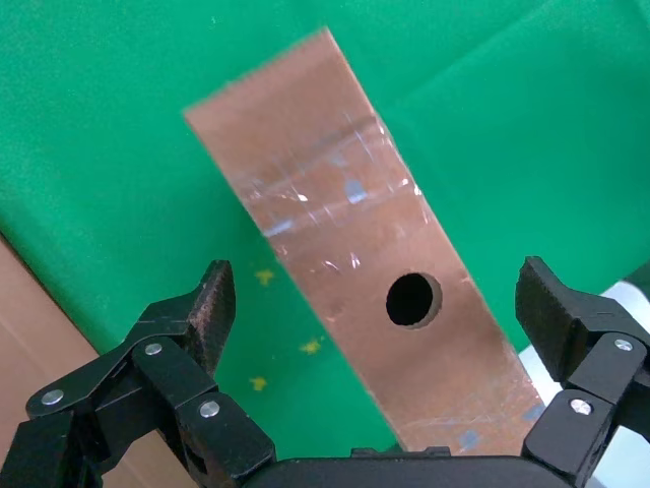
Tell me the distance from the viewpoint to the spot at (575, 272). (in metres) Just the number.
0.427
Tell me the distance from the viewpoint to the spot at (220, 218). (in metres) Just the number.
0.375
Tell me the distance from the viewpoint to the spot at (457, 116). (in metres) Just the number.
0.386
Tell me the distance from the viewpoint to the spot at (413, 34). (in metres) Just the number.
0.372
Tell me the distance from the viewpoint to the spot at (126, 256). (in metres) Just the number.
0.369
